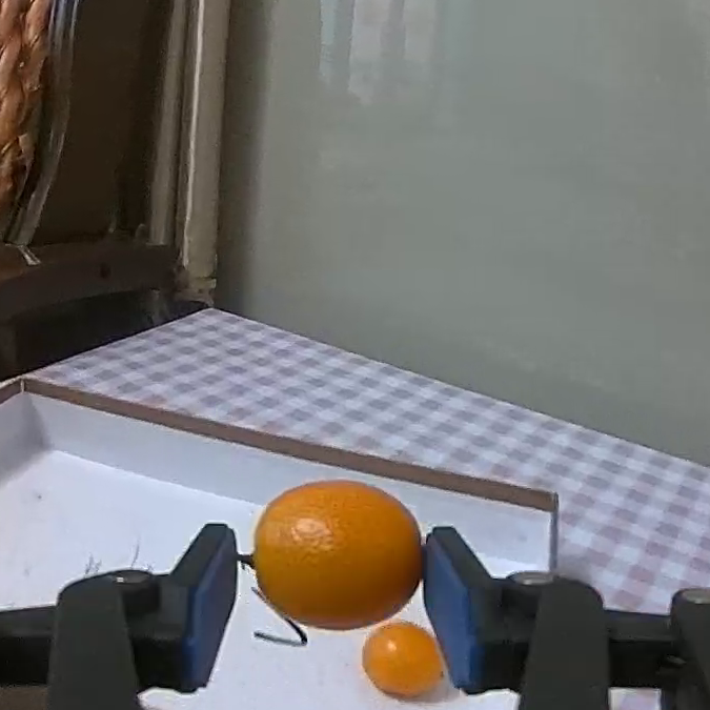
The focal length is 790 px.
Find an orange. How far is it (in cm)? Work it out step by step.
Location: (336, 558)
Edges: (337, 481), (337, 628)
Size in the image = 628 - 481 = 147 px
True size ≈ 2.6 cm
Depth = focal length × true size / size in the image = 790 × 2.6 / 147 = 14.0 cm
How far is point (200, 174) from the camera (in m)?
0.75
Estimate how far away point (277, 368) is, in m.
0.64
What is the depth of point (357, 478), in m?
0.42
